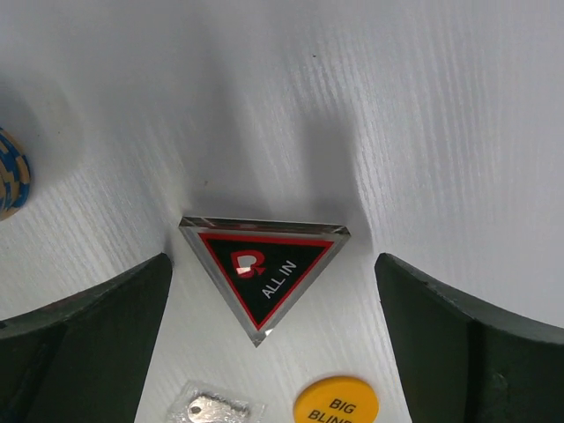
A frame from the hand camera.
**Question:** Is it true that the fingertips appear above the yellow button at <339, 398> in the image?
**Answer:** yes

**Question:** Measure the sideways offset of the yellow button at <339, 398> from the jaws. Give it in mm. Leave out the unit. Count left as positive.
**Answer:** -36

